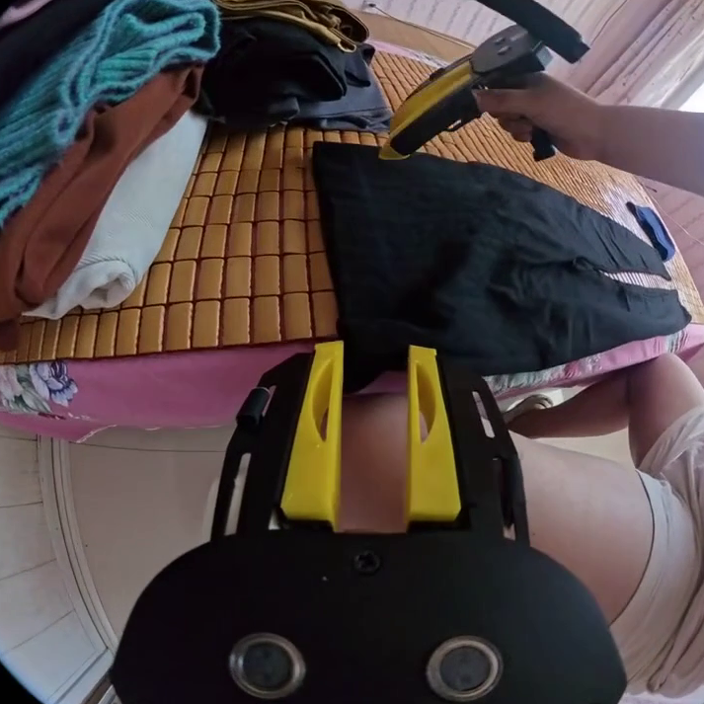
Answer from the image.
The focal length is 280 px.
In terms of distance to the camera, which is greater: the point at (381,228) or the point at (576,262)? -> The point at (576,262).
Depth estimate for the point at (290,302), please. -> About 0.239 m.
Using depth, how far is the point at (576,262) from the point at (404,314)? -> About 0.331 m.
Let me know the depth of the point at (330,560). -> About 0.048 m.
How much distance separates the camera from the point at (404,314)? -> About 0.242 m.
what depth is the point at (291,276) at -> About 0.247 m.
